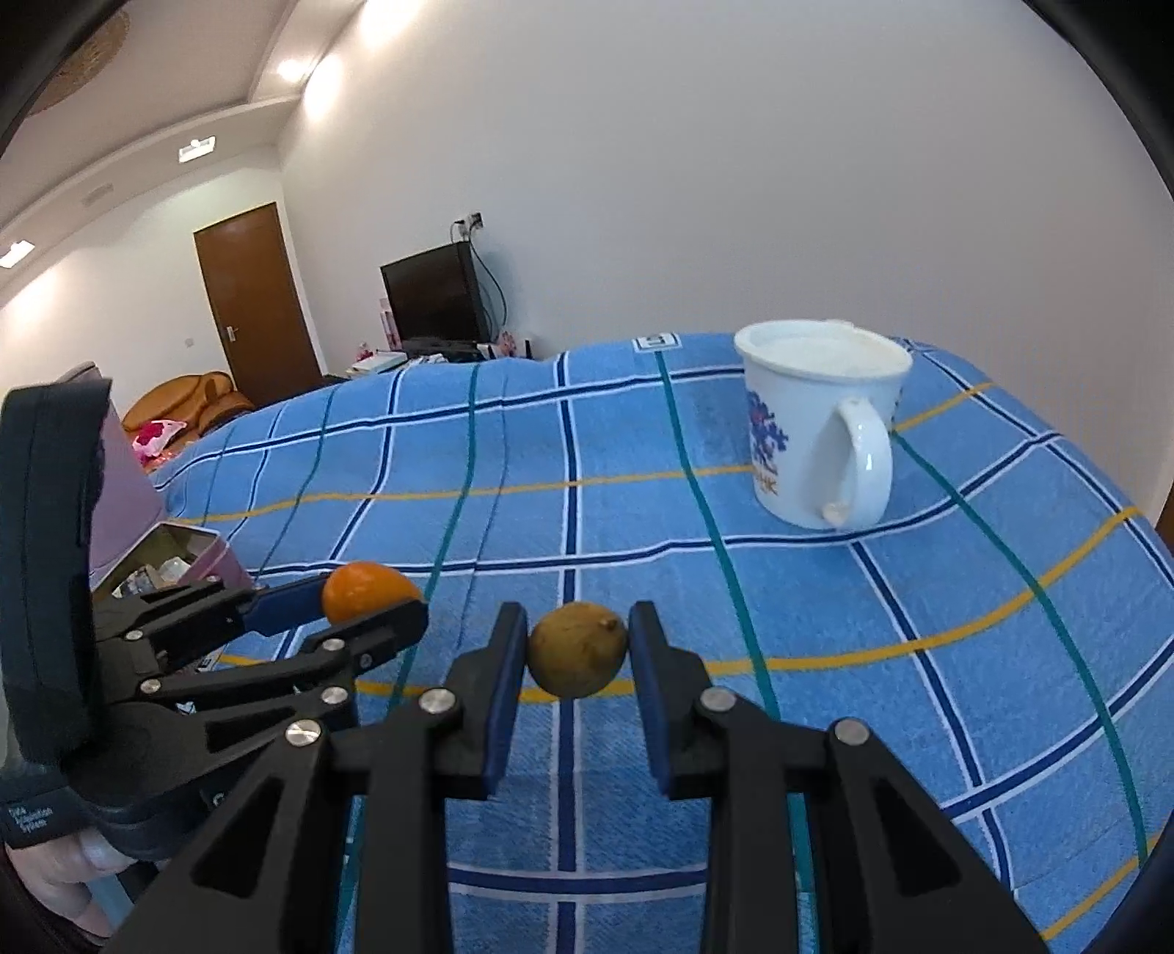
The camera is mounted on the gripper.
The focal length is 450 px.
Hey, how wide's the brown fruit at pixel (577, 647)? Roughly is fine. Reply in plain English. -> Around 1 inch, I'd say.
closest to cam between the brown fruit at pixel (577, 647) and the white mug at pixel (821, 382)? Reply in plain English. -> The brown fruit is closer to the camera.
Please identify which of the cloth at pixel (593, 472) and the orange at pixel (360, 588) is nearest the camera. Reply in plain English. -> The orange sits closer.
